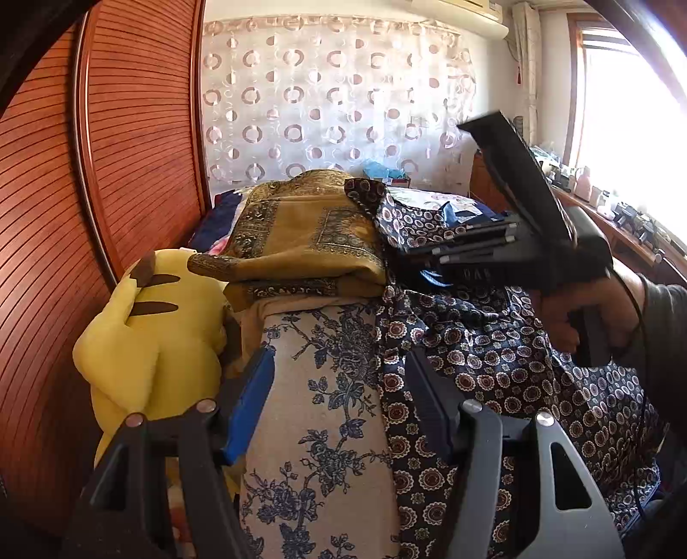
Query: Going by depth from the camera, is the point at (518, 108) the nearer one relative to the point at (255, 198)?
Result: No
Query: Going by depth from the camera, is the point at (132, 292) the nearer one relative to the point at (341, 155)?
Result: Yes
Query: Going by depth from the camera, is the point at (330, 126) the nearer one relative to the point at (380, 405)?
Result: No
